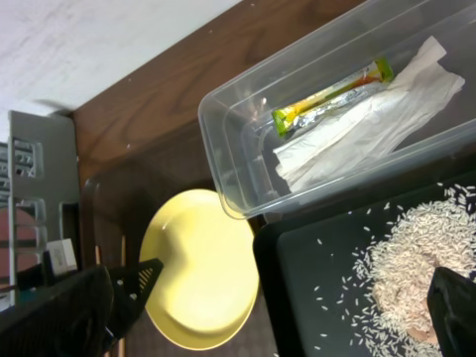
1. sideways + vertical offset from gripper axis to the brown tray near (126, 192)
Left 21.3 cm / down 15.1 cm.
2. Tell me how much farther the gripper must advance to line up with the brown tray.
About 35.7 cm.
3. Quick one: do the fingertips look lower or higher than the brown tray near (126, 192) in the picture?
Lower.
